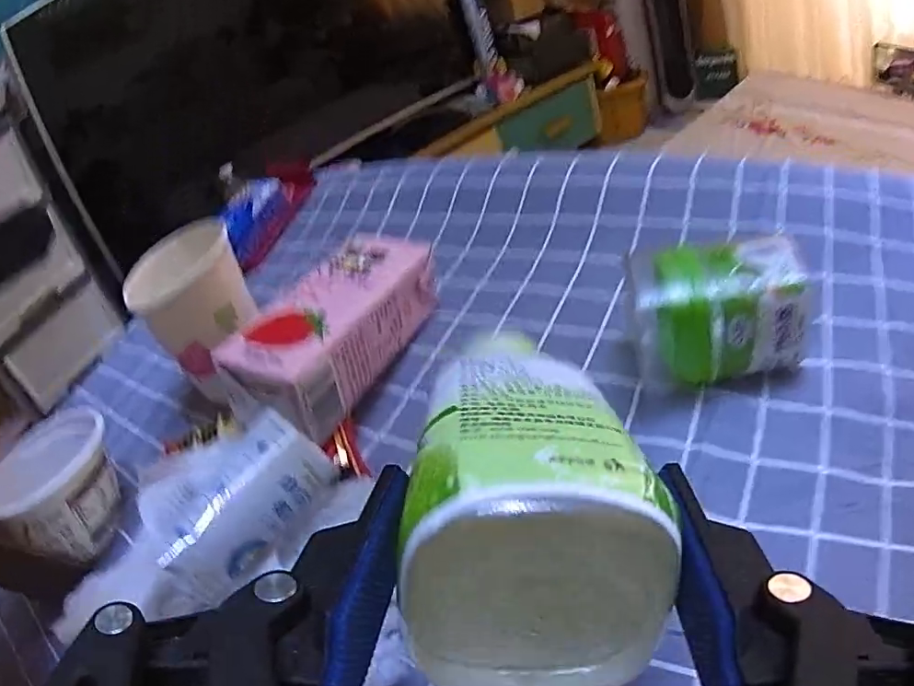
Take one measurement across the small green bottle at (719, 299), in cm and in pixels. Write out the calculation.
Physical size ≈ 5.4 cm
Edges: (714, 241), (727, 381)
Size in the image = sqrt((727 - 714)^2 + (381 - 241)^2) = 141 px
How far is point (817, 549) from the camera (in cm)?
15.8
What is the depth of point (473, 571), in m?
0.09
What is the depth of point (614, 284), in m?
0.28
